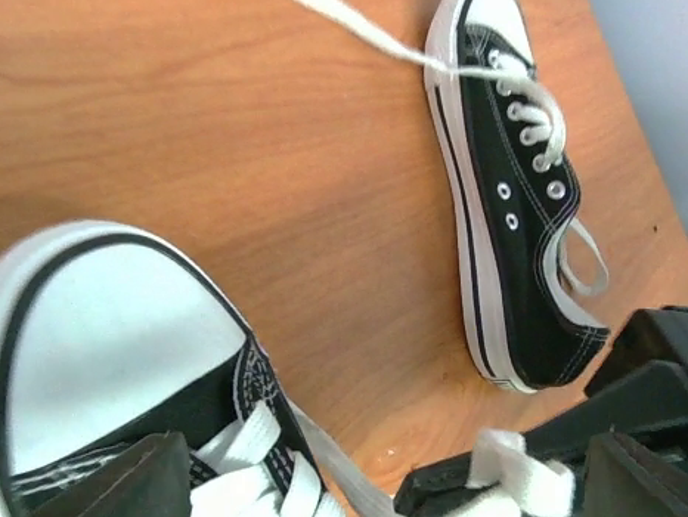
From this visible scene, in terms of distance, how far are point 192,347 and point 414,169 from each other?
0.187m

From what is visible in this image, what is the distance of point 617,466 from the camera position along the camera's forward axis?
0.258 feet

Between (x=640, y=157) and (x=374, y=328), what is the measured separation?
401 millimetres

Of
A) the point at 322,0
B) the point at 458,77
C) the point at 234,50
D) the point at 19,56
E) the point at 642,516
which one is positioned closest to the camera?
the point at 642,516

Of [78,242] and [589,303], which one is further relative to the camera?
[589,303]

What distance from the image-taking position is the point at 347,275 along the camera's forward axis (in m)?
0.268

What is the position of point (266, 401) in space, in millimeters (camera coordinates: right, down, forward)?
(-23, 43, 177)

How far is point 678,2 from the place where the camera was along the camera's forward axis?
0.566 metres

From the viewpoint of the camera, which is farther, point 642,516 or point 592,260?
point 592,260

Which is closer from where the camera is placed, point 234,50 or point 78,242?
point 78,242

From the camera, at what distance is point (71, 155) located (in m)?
0.205

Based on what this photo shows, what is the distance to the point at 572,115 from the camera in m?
0.465

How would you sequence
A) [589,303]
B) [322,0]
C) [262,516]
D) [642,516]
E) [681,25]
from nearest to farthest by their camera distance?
1. [642,516]
2. [262,516]
3. [322,0]
4. [589,303]
5. [681,25]

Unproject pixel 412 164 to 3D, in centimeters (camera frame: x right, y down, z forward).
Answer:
(3.8, -5.2, 31.9)

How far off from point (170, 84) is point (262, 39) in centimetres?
5.9

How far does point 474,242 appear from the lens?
0.310 meters

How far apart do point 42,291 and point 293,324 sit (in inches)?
4.30

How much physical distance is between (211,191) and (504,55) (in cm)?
19.5

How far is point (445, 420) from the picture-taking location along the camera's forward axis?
283 millimetres

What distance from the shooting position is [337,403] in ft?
0.806

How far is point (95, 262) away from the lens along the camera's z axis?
16.0 centimetres

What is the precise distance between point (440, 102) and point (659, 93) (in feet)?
1.336

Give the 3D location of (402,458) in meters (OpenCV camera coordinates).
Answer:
(0.027, 0.091, 0.260)
